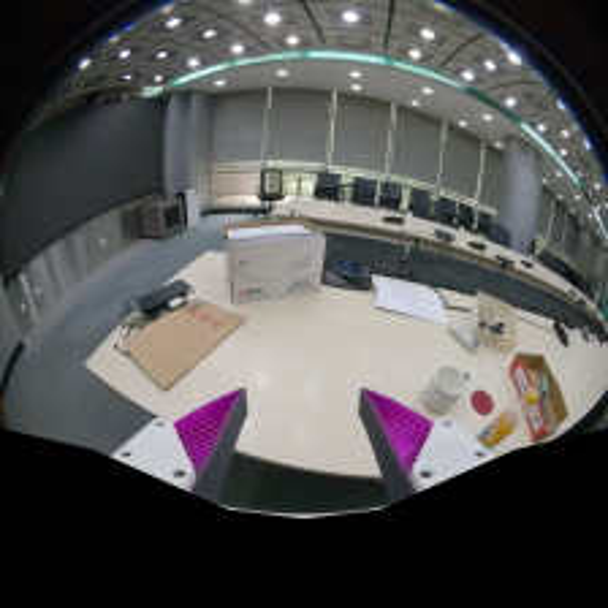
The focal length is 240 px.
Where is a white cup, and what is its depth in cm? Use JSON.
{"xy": [443, 392], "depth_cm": 43.5}
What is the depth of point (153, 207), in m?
3.07
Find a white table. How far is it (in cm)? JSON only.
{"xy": [313, 354], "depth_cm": 62.8}
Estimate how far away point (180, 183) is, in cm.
379.0
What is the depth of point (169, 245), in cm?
325.5
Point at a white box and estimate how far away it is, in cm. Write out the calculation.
Pixel: (275, 261)
Endpoints: (226, 264), (323, 255)
Apparent size = sqrt((323 - 226)**2 + (264 - 255)**2) = 97 px
Actual size ~ 32.2 cm
Distance from the camera = focal length * actual size / apparent size = 240 * 32.2 / 97 = 79.7 cm
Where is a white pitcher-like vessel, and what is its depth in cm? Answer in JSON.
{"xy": [492, 324], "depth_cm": 65.1}
